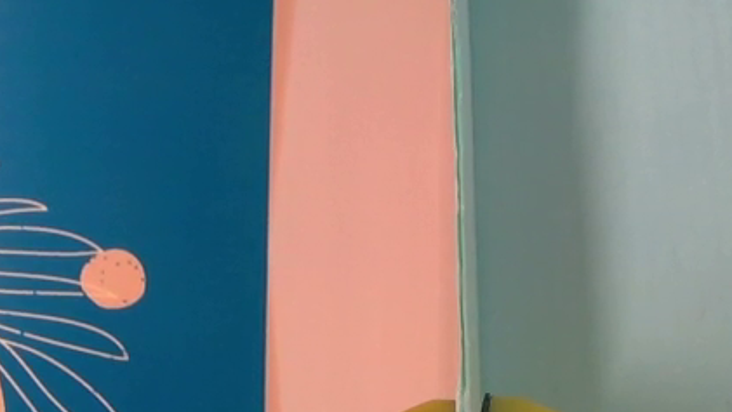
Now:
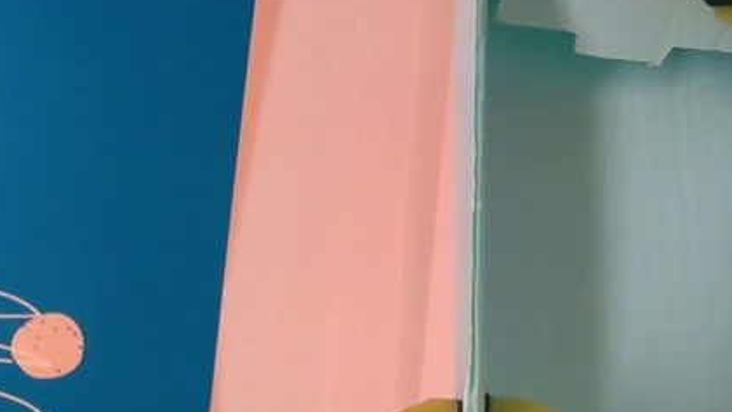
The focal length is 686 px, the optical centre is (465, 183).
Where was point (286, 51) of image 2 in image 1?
out of view
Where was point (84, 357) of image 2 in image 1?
[147, 288]
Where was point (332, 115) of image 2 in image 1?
[362, 42]
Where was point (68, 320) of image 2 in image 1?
[129, 255]
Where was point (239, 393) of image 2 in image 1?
[292, 315]
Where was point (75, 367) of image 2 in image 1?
[140, 298]
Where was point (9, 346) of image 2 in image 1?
[78, 281]
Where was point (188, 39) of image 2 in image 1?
out of view
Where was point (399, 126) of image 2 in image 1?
[429, 49]
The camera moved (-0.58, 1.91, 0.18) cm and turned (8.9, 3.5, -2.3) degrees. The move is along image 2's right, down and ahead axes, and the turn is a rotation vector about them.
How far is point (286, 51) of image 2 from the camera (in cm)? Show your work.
In image 1: out of view, so can't triangulate
Depth by eye: about 43.3 cm
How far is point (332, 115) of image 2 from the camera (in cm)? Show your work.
In image 1: (362, 42)
Lens distortion: small
Without the rotation = (362, 42) rotated by (-8.9, -3.5, 2.3) degrees = (325, 145)
Disparity in y = 145 - 115 = 30 px
Pixels from centre = 145 - 183 = -38 px
Depth = (focal length * move down - pixels from centre * move ahead) / disparity = (686 * 1.91 - (-38) * 0.18) / 30 = (1310.26 - (-6.84)) / 30 = 1317.1 / 30 = 43.9 cm
